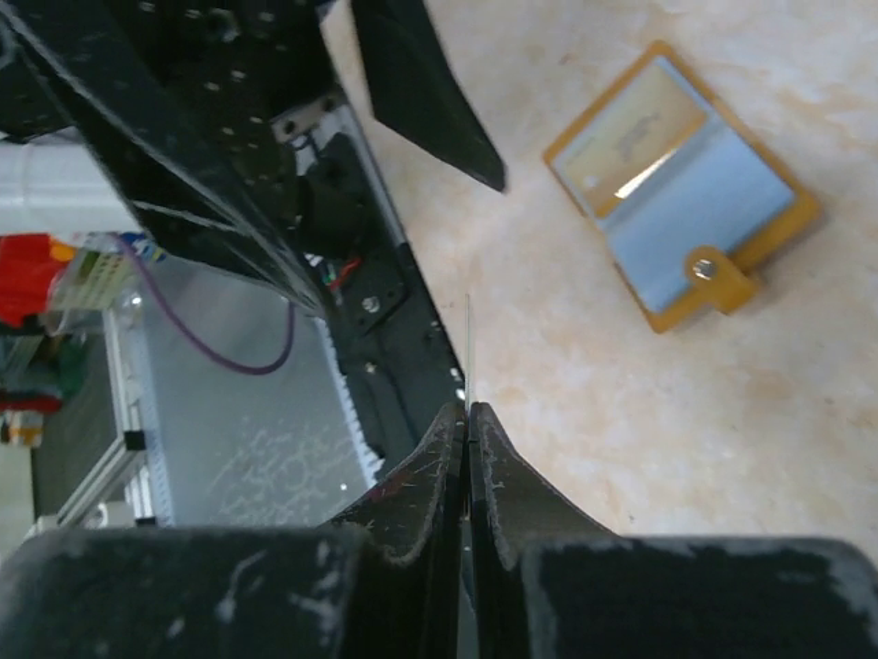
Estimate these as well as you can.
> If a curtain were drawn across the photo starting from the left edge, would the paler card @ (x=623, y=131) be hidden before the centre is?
No
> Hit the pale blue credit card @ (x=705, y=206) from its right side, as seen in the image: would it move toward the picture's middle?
Yes
